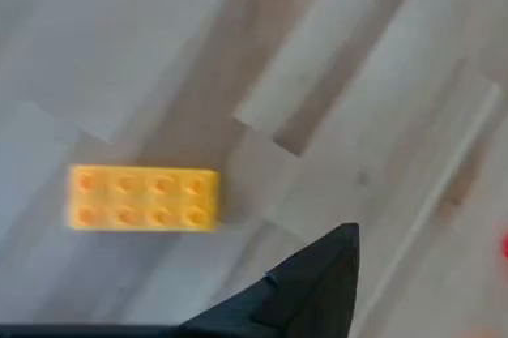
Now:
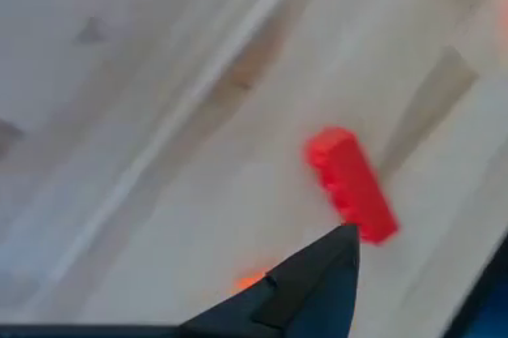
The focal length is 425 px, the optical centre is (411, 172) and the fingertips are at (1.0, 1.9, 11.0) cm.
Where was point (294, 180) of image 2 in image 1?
[495, 272]
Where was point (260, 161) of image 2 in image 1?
[469, 258]
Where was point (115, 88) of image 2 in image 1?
[376, 214]
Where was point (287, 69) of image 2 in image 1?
[485, 185]
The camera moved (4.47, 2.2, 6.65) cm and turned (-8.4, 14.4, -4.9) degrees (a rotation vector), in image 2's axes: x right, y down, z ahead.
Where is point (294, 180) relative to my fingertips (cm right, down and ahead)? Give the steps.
Same point in image 1: (495, 272)
Lens distortion: small
With the camera's turn undone = (495, 272) rotated by (8.4, -14.4, 4.9) degrees = (380, 209)
Parallax in x = 380 - 294 = 86 px
Pixels from centre = 380 - 411 = -31 px
Depth = (focal length * move right - pixels from centre * move ahead) / parallax = (425 * 4.47 - (-31) * 6.65) / 86 = (1899.75 - (-206.15)) / 86 = 2105.9 / 86 = 24.5 cm
Right of the camera = (x - centre x) * depth / focal length = (294 - 411) * 24.5 / 425 = -6.7 cm
Down from the camera = (y - centre y) * depth / focal length = (180 - 172) * 24.5 / 425 = 0.5 cm
Offset = (right, down, depth) - fingertips = (-6.7, 0.5, 24.5) - (1.0, 1.9, 11.0) = (-7.7, -1.4, 13.5) cm
Would the fingertips close on that exact spot? no
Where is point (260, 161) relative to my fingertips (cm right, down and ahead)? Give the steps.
Same point in image 1: (469, 258)
Lens distortion: small
With the camera's turn undone = (469, 258) rotated by (8.4, -14.4, 4.9) degrees = (357, 194)
Parallax in x = 357 - 260 = 97 px
Pixels from centre = 357 - 411 = -54 px
Depth = (focal length * move right - pixels from centre * move ahead) / parallax = (425 * 4.47 - (-54) * 6.65) / 97 = (1899.75 - (-359.1)) / 97 = 2258.85 / 97 = 23.3 cm
Right of the camera = (x - centre x) * depth / focal length = (260 - 411) * 23.3 / 425 = -8.3 cm
Down from the camera = (y - centre y) * depth / focal length = (161 - 172) * 23.3 / 425 = -0.6 cm
Offset = (right, down, depth) - fingertips = (-8.3, -0.6, 23.3) - (1.0, 1.9, 11.0) = (-9.3, -2.5, 12.3) cm
Would the fingertips close on that exact spot? no
